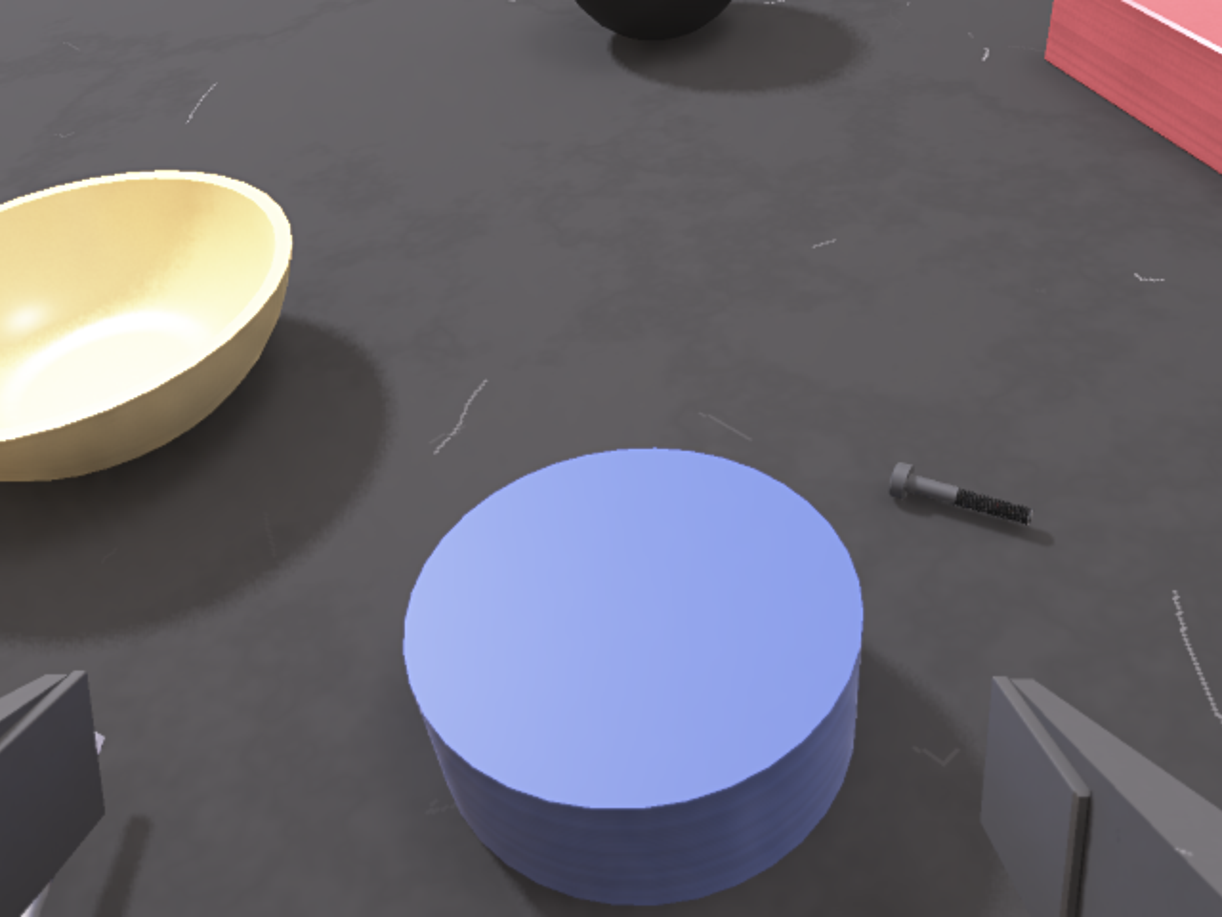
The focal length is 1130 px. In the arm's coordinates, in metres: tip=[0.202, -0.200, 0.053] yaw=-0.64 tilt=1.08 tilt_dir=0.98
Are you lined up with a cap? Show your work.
Cap: at (640, 673)
Where the gripper would land if lowered straight down: (576, 899)
Offset right in the image ≈ 0.010 m
Offset up in the image ≈ 0.016 m
Image right, in the arm's axes = (cos(yaw), sin(yaw)) = (cos(-0.64), sin(-0.64)) = (0.802, -0.597)
Image up, in the arm's axes = (-sin(yaw), cos(yaw)) = (0.597, 0.802)
Move = offset right * image right + offset up * image up = 0.010 * (0.802, -0.597) + 0.016 * (0.597, 0.802) = (0.018, 0.007) m
Target = tip + move = (0.202, -0.200) + (0.018, 0.007) = (0.220, -0.193) m
Length of the move = sqrt(0.018^2 + 0.007^2) = 0.019 m
Lined up (within 0.02 m)? 0.019 < 0.02, so yes
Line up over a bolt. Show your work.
Bolt: at (953, 495)
Where the gripper would land if lowered straight down: (576, 899)
Offset right in the image ≈ 0.058 m
Offset up in the image ≈ 0.062 m
Image right, in the arm's axes = (cos(yaw), sin(yaw)) = (cos(-0.64), sin(-0.64)) = (0.802, -0.597)
Image up, in the arm's axes = (-sin(yaw), cos(yaw)) = (0.597, 0.802)
Move = offset right * image right + offset up * image up = 0.058 * (0.802, -0.597) + 0.062 * (0.597, 0.802) = (0.084, 0.015) m
Target = tip + move = (0.202, -0.200) + (0.084, 0.015) = (0.286, -0.185) m
Length of the move = sqrt(0.084^2 + 0.015^2) = 0.085 m
Lined up before moving (within 0.02 m)? 0.085 >= 0.02, so no
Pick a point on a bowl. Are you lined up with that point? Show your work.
Bowl: at (58, 327)
Where the gripper would land if lowered straight down: (576, 899)
Offset right in the image ≈ -0.115 m
Offset up in the image ≈ 0.126 m
Image right, in the arm's axes = (cos(yaw), sin(yaw)) = (cos(-0.64), sin(-0.64)) = (0.802, -0.597)
Image up, in the arm's axes = (-sin(yaw), cos(yaw)) = (0.597, 0.802)
Move = offset right * image right + offset up * image up = -0.115 * (0.802, -0.597) + 0.126 * (0.597, 0.802) = (-0.017, 0.170) m
Target = tip + move = (0.202, -0.200) + (-0.017, 0.170) = (0.185, -0.030) m
Length of the move = sqrt((-0.017)^2 + 0.170^2) = 0.171 m
Lined up (within 0.02 m)? 0.171 >= 0.02, so no
